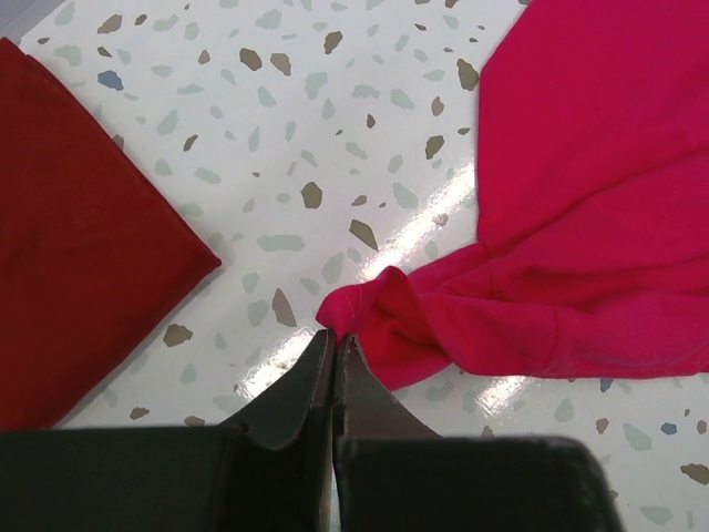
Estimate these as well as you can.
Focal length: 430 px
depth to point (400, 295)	9.2 inches
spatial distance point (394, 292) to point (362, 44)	7.6 inches
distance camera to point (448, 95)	12.0 inches
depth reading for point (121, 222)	10.7 inches
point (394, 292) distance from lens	9.2 inches
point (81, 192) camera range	10.9 inches
